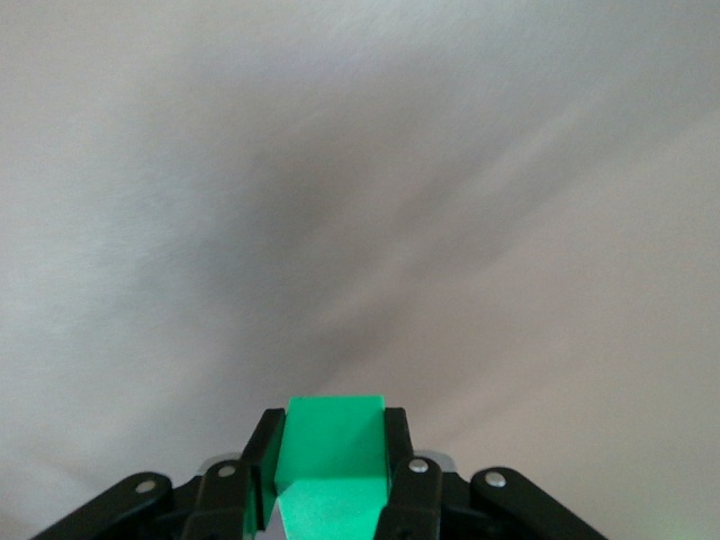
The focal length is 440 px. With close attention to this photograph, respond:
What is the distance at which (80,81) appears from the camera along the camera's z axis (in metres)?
0.193

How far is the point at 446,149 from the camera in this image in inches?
8.26

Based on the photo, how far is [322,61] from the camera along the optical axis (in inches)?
7.51

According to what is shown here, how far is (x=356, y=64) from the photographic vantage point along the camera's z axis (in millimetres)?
191

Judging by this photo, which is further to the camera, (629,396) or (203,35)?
(629,396)

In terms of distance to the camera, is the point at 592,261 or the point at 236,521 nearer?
the point at 236,521

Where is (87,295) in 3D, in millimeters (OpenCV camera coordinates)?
(-158, 13, 247)

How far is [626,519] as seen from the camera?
358 millimetres

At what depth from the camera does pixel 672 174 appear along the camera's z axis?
0.217 m

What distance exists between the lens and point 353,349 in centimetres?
26.8

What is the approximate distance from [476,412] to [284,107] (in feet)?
0.744

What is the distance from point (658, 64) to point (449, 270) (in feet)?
0.441

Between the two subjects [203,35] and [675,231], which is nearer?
[203,35]

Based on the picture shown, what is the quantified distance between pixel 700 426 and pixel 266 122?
352 mm

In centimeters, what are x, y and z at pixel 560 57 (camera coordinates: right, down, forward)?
(8.8, -9.5, 19.1)

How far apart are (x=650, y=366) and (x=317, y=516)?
244 mm

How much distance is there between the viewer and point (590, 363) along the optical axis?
0.277 m
